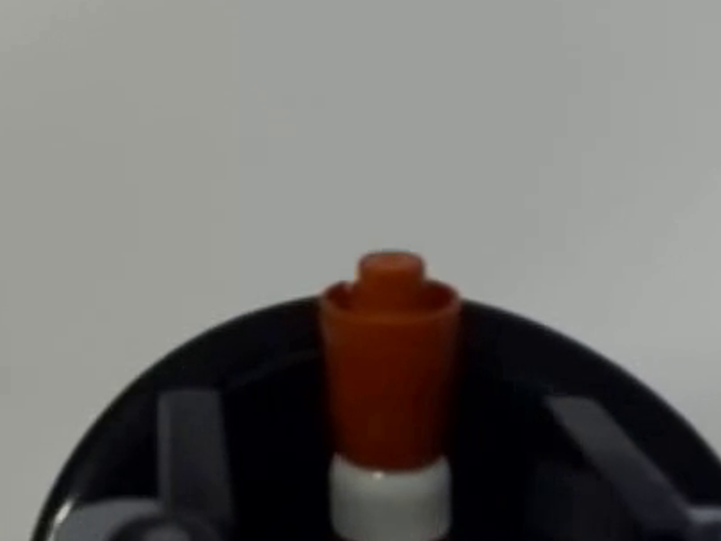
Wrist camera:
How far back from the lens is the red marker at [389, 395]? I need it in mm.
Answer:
171 mm
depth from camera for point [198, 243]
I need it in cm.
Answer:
29.9 cm
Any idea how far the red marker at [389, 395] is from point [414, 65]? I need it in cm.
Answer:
17.4 cm
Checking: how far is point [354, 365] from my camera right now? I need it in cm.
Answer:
17.1 cm
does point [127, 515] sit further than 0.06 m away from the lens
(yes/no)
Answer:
yes
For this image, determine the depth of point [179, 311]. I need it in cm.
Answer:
29.1 cm
